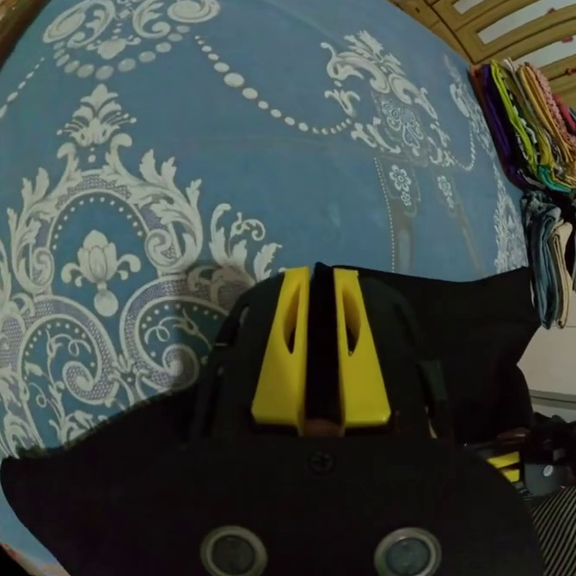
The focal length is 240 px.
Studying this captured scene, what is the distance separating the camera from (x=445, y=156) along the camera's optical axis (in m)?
0.443

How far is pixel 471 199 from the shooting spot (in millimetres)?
477

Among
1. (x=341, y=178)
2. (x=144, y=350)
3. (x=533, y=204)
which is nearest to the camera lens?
(x=144, y=350)

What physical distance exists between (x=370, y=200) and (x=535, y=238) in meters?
0.904

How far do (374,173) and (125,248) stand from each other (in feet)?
1.200

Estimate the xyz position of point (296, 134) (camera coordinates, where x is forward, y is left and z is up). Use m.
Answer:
(0.298, -0.006, 0.215)

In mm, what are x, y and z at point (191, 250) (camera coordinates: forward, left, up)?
(250, 105, 39)

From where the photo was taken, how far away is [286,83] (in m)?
0.292

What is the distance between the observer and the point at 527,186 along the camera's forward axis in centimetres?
64.4

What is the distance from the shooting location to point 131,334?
0.223m

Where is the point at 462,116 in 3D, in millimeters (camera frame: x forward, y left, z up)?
(513, -541, 557)

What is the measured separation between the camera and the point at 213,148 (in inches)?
10.14

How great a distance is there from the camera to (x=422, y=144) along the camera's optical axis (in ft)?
1.340

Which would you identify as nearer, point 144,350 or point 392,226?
point 144,350

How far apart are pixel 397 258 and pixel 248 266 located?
0.789 feet

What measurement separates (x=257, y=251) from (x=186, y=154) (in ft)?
0.474

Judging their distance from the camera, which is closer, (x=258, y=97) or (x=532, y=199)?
(x=258, y=97)

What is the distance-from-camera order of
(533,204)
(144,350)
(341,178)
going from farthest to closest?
(533,204) → (341,178) → (144,350)

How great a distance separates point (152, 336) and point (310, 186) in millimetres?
263

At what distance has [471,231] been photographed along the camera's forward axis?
1.529 feet

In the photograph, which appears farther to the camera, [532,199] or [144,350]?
[532,199]

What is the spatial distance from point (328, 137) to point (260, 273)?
0.233 metres

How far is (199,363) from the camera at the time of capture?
9.78 inches
